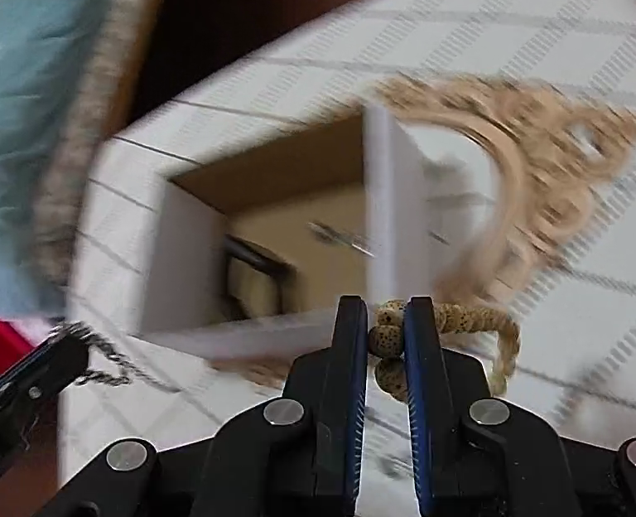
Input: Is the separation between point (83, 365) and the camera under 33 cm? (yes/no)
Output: yes
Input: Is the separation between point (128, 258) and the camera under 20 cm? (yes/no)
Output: no
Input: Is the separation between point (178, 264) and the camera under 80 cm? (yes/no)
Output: yes
